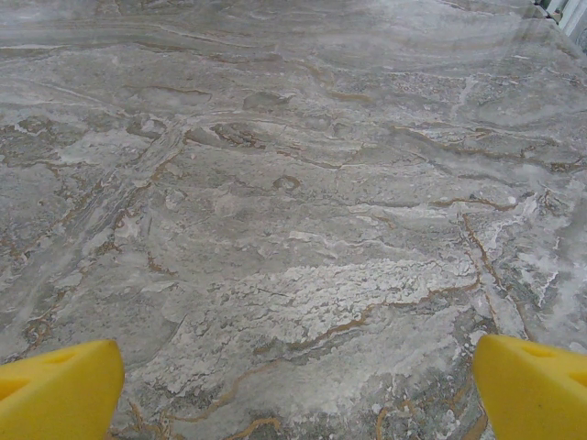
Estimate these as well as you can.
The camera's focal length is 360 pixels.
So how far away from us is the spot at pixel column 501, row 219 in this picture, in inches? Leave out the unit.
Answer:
7.4
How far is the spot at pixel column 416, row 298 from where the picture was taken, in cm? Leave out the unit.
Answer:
16.2
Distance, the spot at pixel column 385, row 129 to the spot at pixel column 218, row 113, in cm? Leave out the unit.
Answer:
11.1
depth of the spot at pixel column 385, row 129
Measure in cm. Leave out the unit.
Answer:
23.1
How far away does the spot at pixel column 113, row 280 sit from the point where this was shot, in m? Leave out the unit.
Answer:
0.168
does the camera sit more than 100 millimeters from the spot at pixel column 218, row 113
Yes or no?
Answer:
yes
